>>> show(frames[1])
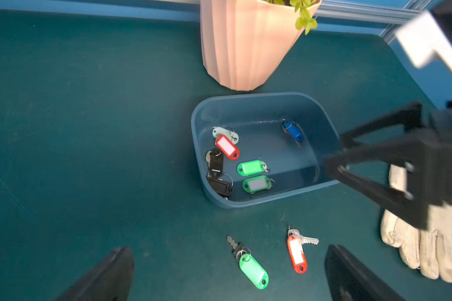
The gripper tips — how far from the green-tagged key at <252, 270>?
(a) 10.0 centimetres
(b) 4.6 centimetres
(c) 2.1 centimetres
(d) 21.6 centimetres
(d) 21.6 centimetres
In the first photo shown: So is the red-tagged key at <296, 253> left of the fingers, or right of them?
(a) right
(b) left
(a) right
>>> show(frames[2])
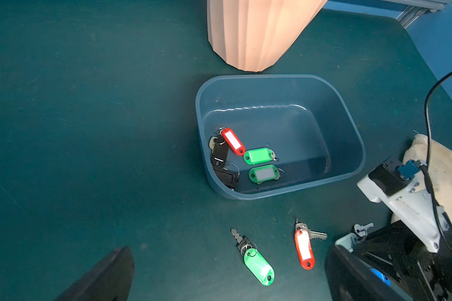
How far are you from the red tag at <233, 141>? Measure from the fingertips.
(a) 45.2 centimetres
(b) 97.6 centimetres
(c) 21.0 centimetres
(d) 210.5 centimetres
(c) 21.0 centimetres
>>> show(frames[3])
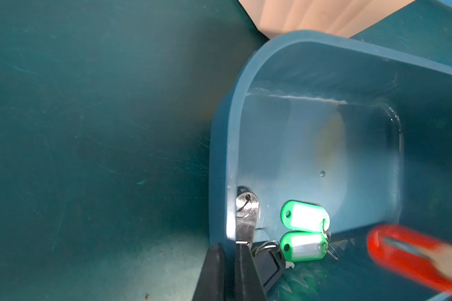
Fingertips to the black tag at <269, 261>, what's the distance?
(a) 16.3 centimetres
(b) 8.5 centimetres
(b) 8.5 centimetres
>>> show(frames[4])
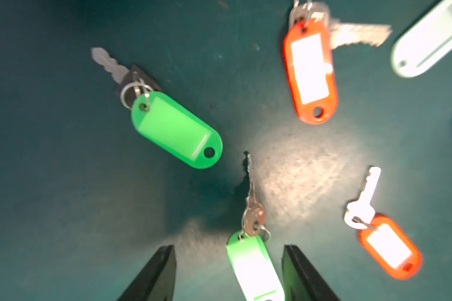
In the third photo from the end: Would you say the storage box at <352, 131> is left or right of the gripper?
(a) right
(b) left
(a) right
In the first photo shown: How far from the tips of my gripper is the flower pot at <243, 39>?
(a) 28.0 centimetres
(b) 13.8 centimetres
(a) 28.0 centimetres
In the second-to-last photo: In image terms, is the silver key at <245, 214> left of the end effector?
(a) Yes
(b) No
(b) No
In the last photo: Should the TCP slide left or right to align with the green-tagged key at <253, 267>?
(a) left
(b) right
(b) right
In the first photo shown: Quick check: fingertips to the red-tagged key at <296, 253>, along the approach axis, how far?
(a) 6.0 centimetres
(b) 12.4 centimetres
(b) 12.4 centimetres
